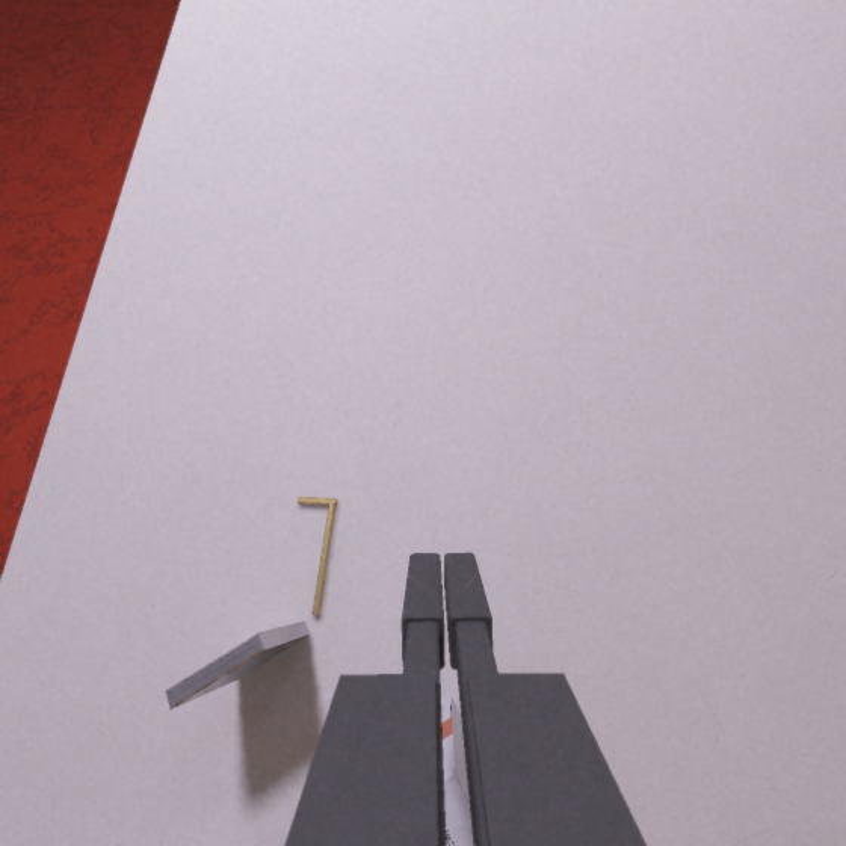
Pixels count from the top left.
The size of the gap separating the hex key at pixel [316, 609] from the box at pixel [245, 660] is 5mm.
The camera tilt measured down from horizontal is 66 degrees.
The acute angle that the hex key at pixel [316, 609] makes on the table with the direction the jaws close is 86 degrees.
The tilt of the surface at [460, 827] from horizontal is 0 degrees.
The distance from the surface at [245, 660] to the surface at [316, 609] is 54mm.
